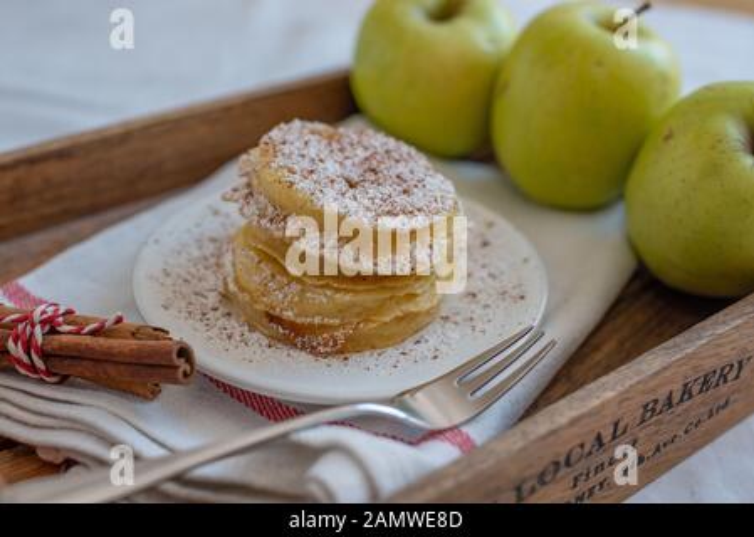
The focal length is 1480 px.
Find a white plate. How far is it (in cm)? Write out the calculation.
Position in the image: (304, 375)
Endpoints: (140, 307), (539, 318)
Apparent span = sqrt((539 - 140)**2 + (318 - 307)**2) = 399 px
Actual span ~ 15.5 cm
Depth = focal length * actual span / apparent span = 1480 * 15.5 / 399 = 57.5 cm
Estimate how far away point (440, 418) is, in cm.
52.1
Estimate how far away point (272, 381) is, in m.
0.529
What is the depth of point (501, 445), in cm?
47.4
